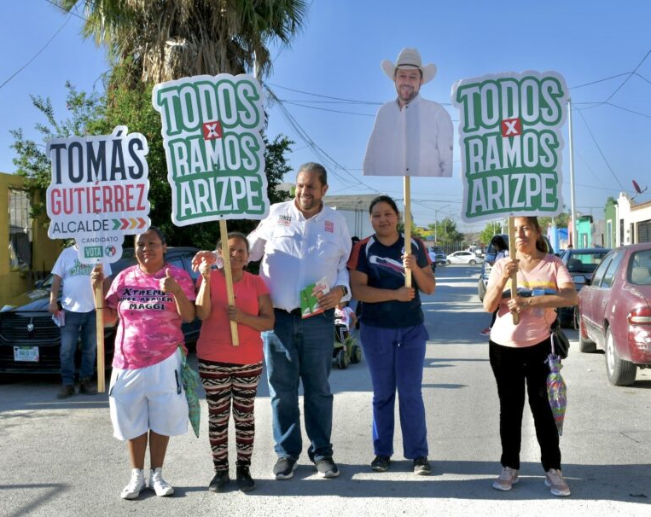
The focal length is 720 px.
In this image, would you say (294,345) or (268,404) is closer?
(294,345)

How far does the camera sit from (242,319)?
15.4ft

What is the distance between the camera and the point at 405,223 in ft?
15.5

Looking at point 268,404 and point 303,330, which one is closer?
point 303,330

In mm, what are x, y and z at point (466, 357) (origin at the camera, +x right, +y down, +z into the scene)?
(2062, 1456, 10517)

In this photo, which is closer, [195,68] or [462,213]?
[462,213]

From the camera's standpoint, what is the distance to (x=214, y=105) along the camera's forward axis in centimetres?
508

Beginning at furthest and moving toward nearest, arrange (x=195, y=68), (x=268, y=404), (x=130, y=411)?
(x=195, y=68) > (x=268, y=404) > (x=130, y=411)

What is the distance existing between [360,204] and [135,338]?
3889 cm

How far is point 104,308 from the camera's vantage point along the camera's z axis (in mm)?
4944

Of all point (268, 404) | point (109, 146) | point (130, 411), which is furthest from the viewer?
point (268, 404)

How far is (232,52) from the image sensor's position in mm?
15304

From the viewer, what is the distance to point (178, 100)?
16.7 ft

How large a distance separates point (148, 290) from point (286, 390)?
47.0 inches

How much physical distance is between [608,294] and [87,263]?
6.08 metres

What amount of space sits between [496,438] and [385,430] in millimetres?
1326

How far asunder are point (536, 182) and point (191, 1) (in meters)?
11.1

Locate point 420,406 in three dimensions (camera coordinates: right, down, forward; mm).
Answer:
(678, 1059, 5137)

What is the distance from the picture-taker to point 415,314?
17.0 ft

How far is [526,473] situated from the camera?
506cm

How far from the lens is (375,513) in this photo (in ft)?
14.3

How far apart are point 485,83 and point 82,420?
491 centimetres

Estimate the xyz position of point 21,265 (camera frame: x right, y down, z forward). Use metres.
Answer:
(-5.98, 0.14, 14.13)
